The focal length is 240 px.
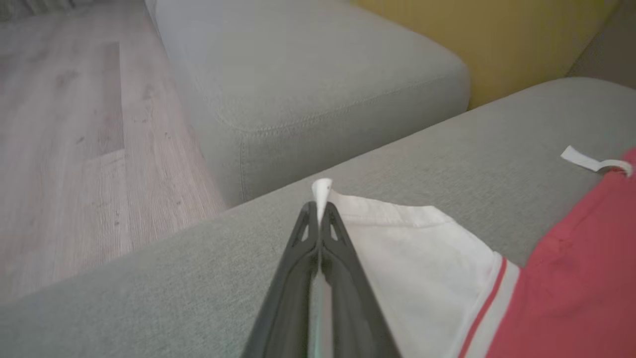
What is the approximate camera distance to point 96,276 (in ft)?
0.61

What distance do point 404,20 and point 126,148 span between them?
0.97m

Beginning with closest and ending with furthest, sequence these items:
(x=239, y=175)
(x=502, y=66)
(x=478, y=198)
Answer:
(x=478, y=198)
(x=239, y=175)
(x=502, y=66)

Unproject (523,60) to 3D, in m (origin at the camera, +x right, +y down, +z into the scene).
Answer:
(0.435, -0.273, 0.491)

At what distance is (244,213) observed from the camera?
0.735 feet

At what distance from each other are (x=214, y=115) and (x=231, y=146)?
0.07 meters

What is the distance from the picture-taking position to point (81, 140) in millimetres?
846

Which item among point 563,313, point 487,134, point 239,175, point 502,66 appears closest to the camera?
point 563,313

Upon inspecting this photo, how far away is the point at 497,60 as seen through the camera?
51.5cm

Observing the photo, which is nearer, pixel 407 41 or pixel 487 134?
pixel 487 134

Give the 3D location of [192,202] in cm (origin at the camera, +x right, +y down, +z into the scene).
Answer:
(-35.1, 3.6, 67.6)

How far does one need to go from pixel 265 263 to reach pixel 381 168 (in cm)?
15.1

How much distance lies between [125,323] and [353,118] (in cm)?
37.1

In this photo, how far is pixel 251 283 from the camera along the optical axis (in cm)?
16.9

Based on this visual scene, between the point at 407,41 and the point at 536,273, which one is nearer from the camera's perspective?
the point at 536,273

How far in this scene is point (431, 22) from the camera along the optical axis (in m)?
0.60

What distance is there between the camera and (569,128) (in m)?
0.29

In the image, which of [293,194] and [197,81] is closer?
[293,194]

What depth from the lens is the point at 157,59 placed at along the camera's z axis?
128.7cm

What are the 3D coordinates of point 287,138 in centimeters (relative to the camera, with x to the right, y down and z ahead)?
(-4.5, -7.5, 36.4)

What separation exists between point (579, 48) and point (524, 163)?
57.1cm

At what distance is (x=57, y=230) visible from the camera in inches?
24.05

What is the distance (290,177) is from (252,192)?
66mm
